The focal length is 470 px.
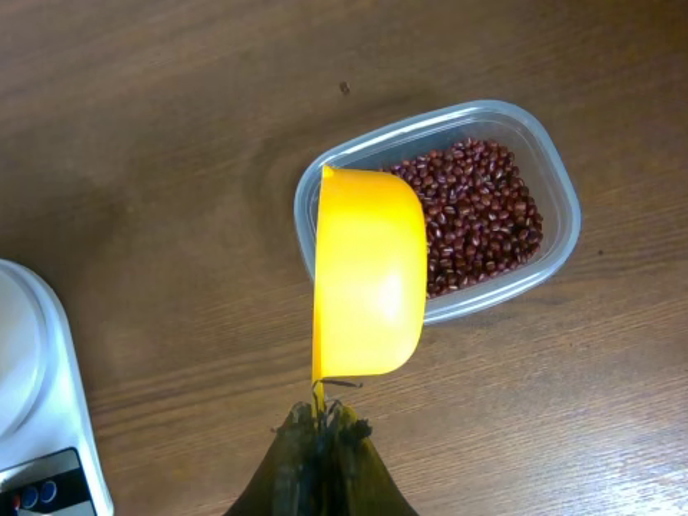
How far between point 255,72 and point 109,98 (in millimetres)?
130

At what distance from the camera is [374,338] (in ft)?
0.32

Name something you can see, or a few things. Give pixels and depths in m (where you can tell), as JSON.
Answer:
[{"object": "yellow scoop", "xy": [367, 273]}, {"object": "clear rounded tub", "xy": [566, 201]}, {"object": "wooden counter", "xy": [89, 171], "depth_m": 0.381}]

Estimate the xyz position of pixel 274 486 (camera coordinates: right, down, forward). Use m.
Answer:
(-0.009, 0.030, 0.061)

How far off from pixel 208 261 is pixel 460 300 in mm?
196

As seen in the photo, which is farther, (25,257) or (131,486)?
(25,257)

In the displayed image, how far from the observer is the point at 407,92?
1.225 ft

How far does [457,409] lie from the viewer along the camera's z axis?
32.6 centimetres

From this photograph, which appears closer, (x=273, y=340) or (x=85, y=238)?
(x=273, y=340)

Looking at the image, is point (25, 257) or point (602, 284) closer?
point (602, 284)

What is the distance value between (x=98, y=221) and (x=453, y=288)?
0.28m

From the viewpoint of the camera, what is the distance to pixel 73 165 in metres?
0.38

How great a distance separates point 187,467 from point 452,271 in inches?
9.22

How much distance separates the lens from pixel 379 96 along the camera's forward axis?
37.4 cm

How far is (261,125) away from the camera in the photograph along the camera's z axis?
378 millimetres

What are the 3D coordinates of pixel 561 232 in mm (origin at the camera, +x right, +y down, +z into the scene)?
(126, -15, 274)

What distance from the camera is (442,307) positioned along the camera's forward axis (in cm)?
26.7

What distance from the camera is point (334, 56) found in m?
0.38
